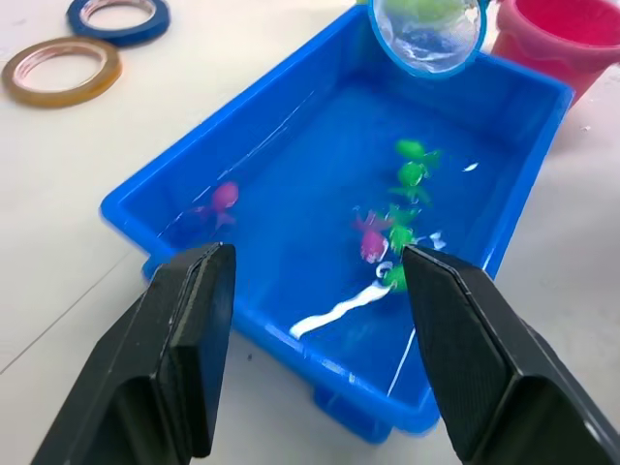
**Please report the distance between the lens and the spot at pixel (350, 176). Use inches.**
10.8

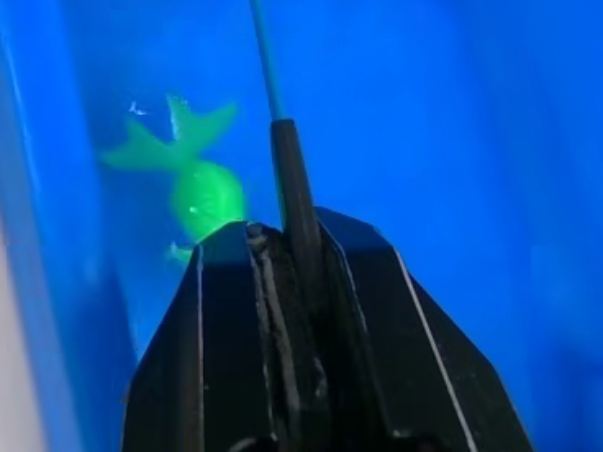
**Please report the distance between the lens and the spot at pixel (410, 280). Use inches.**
2.9

